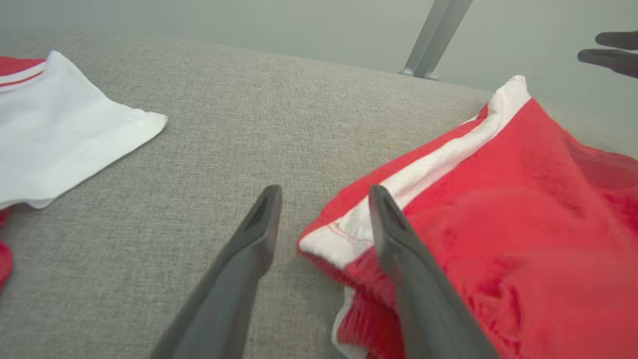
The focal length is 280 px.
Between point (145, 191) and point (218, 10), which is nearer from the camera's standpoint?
point (145, 191)

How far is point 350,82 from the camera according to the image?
27.3cm

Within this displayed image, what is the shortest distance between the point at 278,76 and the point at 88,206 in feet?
0.58

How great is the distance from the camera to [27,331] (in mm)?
96

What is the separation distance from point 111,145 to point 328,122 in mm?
142

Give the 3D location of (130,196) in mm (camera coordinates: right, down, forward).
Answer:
(-98, 9, 139)

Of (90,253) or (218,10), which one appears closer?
(90,253)

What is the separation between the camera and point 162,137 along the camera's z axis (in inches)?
6.63

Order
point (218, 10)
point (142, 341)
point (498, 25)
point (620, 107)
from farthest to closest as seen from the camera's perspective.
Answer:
point (620, 107) → point (498, 25) → point (218, 10) → point (142, 341)

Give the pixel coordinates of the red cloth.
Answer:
(519, 210)

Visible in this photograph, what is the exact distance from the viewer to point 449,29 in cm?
56.0

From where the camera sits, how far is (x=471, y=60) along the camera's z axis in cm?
61.6

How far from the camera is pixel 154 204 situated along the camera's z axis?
0.457ft

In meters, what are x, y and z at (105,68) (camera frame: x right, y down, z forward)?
(-0.167, -0.087, 0.207)

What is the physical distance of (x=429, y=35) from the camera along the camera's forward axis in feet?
1.86

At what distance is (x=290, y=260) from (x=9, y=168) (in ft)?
0.45

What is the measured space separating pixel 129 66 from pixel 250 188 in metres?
0.16

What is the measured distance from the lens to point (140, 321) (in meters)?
0.11
